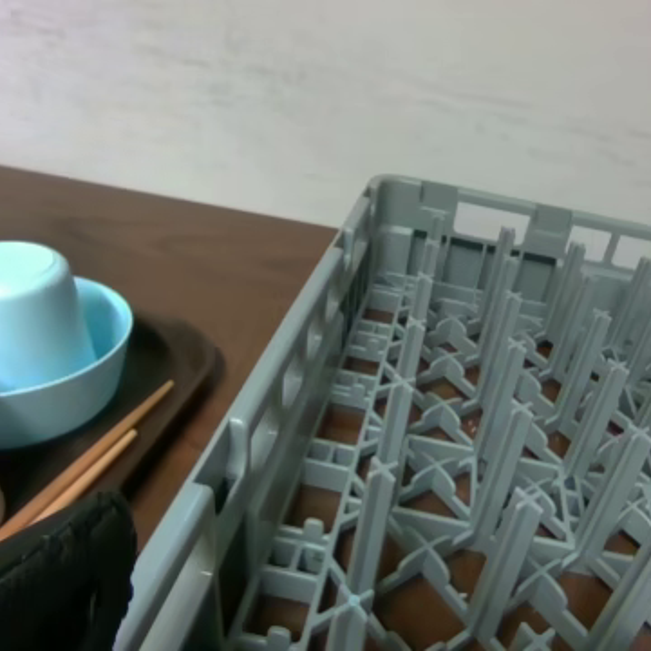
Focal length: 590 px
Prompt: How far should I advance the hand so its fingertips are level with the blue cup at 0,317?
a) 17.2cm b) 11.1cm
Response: a

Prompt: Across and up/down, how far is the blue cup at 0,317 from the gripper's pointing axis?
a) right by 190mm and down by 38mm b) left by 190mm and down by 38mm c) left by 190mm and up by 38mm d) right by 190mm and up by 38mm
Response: b

